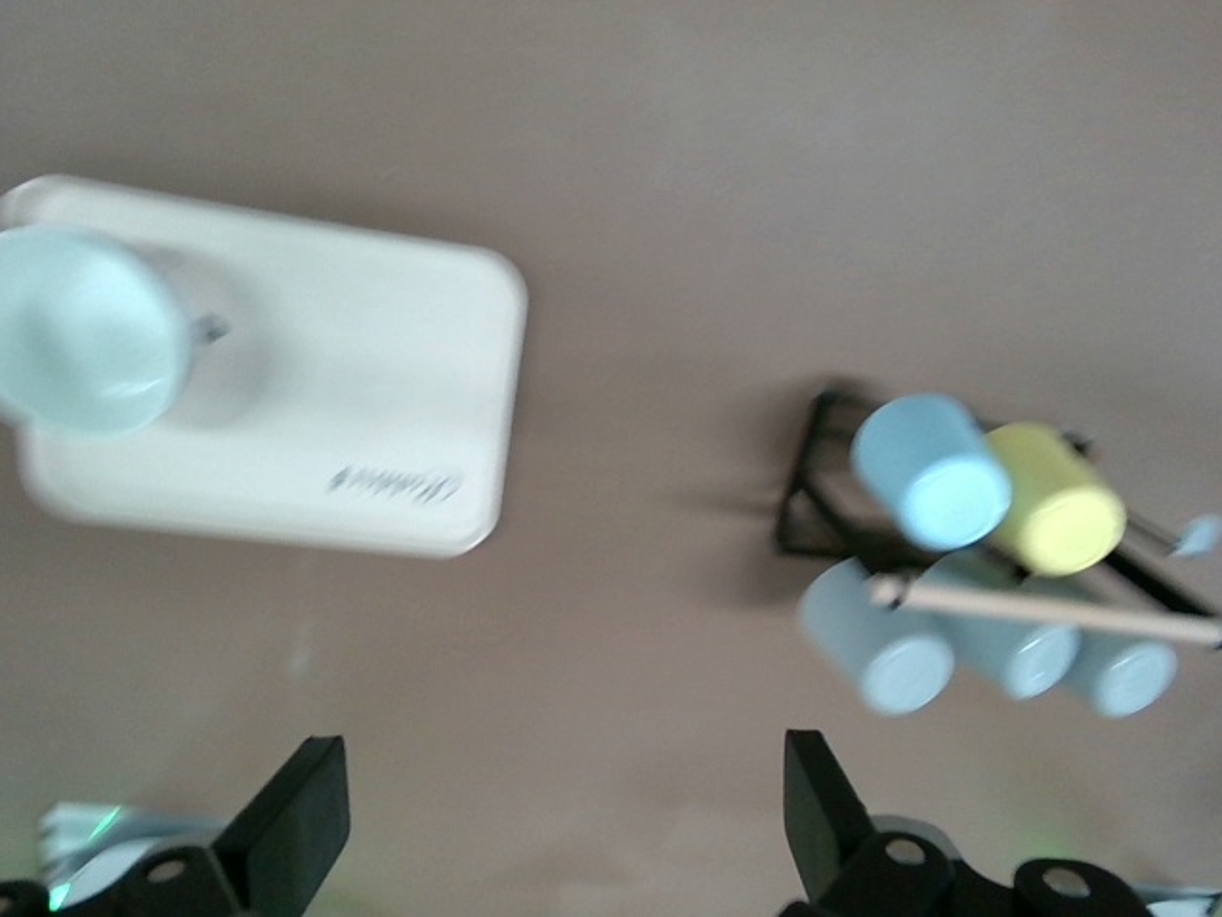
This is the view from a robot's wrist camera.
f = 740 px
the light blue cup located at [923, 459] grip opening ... 2.7 inches
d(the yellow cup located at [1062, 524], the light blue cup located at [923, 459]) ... 3.6 inches
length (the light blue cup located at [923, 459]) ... 3.9 inches
